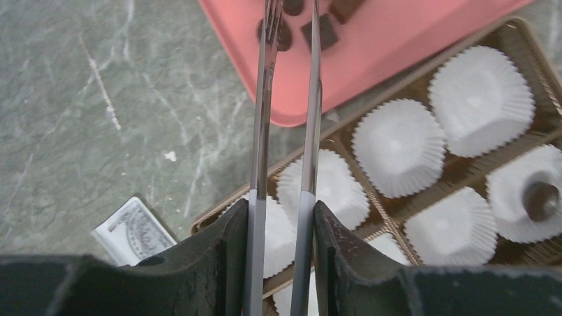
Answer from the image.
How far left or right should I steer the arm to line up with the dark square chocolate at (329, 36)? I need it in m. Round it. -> Around 0.03 m to the right.
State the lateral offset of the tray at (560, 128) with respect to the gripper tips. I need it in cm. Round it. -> 21 cm to the right or so.
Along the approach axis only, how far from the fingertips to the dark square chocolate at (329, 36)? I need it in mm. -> Approx. 177 mm.
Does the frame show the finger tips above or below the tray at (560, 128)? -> The finger tips appear below the tray at (560, 128) in the frame.
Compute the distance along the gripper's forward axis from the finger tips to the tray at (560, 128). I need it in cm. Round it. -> 9 cm or so.
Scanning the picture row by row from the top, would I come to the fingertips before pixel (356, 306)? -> Yes.
